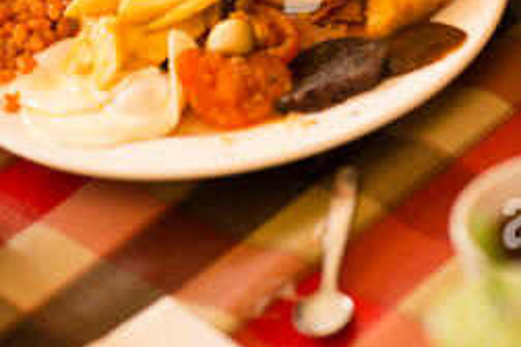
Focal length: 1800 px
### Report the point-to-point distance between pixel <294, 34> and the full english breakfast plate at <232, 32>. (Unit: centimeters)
That's roughly 3.7 centimeters.

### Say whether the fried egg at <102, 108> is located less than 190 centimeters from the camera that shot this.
yes

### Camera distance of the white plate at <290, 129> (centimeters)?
87.4 centimeters from the camera.

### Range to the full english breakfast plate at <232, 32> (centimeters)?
It's roughly 89.9 centimeters from the lens.

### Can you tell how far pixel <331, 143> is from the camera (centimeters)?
86.0 centimeters from the camera.

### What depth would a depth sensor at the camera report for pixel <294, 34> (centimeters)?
Roughly 91.8 centimeters from the viewpoint.

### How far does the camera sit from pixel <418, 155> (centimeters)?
It's 87.8 centimeters away.

